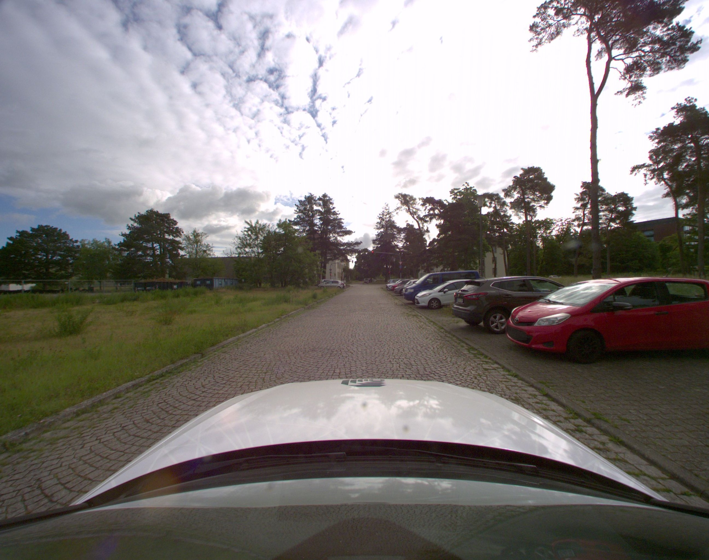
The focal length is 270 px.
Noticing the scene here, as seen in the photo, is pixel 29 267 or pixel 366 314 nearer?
pixel 366 314

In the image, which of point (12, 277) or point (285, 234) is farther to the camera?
point (12, 277)

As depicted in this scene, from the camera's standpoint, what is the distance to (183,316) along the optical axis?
11291mm

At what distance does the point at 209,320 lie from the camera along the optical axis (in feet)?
35.2

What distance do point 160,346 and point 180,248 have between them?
241 feet

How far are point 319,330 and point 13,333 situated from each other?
969cm

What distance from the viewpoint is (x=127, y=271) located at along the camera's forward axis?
55.8 meters

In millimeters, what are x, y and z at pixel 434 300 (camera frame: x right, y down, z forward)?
(3945, 1170, 13942)

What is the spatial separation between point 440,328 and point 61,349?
32.9ft

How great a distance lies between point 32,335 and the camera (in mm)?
8274

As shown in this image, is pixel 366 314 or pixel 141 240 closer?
pixel 366 314

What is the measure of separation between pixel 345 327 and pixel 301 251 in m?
31.2

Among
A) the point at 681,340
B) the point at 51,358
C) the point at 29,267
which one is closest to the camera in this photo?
the point at 681,340

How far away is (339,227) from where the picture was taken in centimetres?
5964

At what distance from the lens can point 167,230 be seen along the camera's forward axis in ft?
215

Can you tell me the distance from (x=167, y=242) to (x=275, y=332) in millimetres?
70153

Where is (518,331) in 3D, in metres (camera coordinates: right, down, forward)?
(3.26, 1.07, 5.45)

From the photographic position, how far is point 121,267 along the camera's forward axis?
2293 inches

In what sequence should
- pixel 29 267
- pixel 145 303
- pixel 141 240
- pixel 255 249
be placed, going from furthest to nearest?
pixel 29 267
pixel 141 240
pixel 255 249
pixel 145 303

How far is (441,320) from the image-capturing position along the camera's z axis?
10055mm

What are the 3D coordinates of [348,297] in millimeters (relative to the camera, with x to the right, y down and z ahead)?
(-1009, 1655, 23481)

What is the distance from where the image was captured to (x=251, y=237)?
37.2 meters

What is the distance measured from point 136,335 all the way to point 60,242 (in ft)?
294
